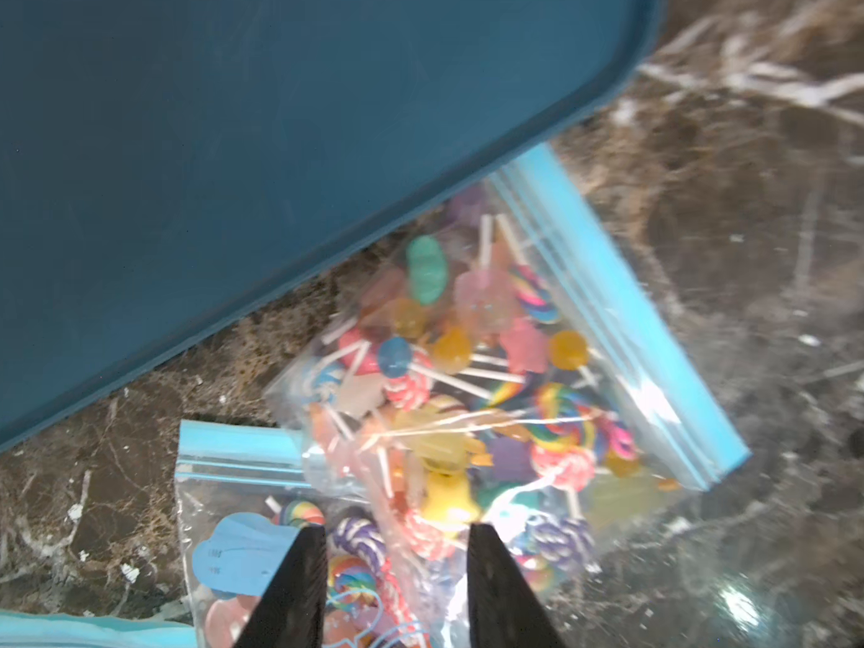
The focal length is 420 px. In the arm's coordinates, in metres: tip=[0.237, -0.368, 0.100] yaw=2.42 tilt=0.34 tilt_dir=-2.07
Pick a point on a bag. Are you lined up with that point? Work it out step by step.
Bag: pixel (501, 395)
Going straight down, the gripper lands at: (408, 425)
Offset right in the picture ~ 0.036 m
Offset up in the picture ~ 0.013 m
Picture right, in the arm's axes = (cos(yaw), sin(yaw)) = (cos(2.42), sin(2.42)) = (-0.751, 0.661)
Picture up, in the arm's axes = (-sin(yaw), cos(yaw)) = (-0.661, -0.751)
Move = offset right * picture right + offset up * picture up = 0.036 * (-0.751, 0.661) + 0.013 * (-0.661, -0.751) = (-0.036, 0.014) m
New position = tip + move = (0.237, -0.368) + (-0.036, 0.014) = (0.201, -0.354) m
Length of the move = sqrt((-0.036)**2 + 0.014**2) = 0.039 m
Lined up (within 0.02 m)? 0.039 >= 0.02, so no
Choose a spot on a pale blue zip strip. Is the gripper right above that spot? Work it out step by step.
Pale blue zip strip: pixel (617, 300)
Going straight down, the gripper lands at: (408, 425)
Offset right in the picture ~ 0.084 m
Offset up in the picture ~ 0.046 m
Picture right, in the arm's axes = (cos(yaw), sin(yaw)) = (cos(2.42), sin(2.42)) = (-0.751, 0.661)
Picture up, in the arm's axes = (-sin(yaw), cos(yaw)) = (-0.661, -0.751)
Move = offset right * picture right + offset up * picture up = 0.084 * (-0.751, 0.661) + 0.046 * (-0.661, -0.751) = (-0.093, 0.021) m
New position = tip + move = (0.237, -0.368) + (-0.093, 0.021) = (0.144, -0.347) m
Length of the move = sqrt((-0.093)**2 + 0.021**2) = 0.095 m
Lined up (within 0.02 m)? 0.095 >= 0.02, so no
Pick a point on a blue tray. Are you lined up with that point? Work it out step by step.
Blue tray: pixel (112, 134)
Going straight down, the gripper lands at: (408, 425)
Offset right in the picture ~ -0.119 m
Offset up in the picture ~ 0.107 m
Picture right, in the arm's axes = (cos(yaw), sin(yaw)) = (cos(2.42), sin(2.42)) = (-0.751, 0.661)
Picture up, in the arm's axes = (-sin(yaw), cos(yaw)) = (-0.661, -0.751)
Move = offset right * picture right + offset up * picture up = -0.119 * (-0.751, 0.661) + 0.107 * (-0.661, -0.751) = (0.019, -0.159) m
New position = tip + move = (0.237, -0.368) + (0.019, -0.159) = (0.256, -0.527) m
Length of the move = sqrt(0.019**2 + (-0.159)**2) = 0.160 m
Lined up (within 0.02 m)? 0.160 >= 0.02, so no
